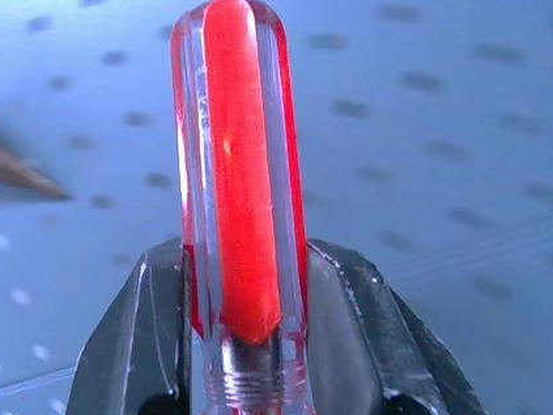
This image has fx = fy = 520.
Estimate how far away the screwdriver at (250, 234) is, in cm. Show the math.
Physical size ≈ 2.2 cm
Endpoints: (184, 239), (304, 231)
Size in pixels = √((304 − 184)² + (239 − 231)²) = 120 px
Distance from the camera = focal length × physical size / size in pixels = 520 × 2.2 / 120 = 9.5 cm
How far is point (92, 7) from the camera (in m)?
0.184
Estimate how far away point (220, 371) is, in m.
0.096
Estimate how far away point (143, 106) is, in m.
0.184
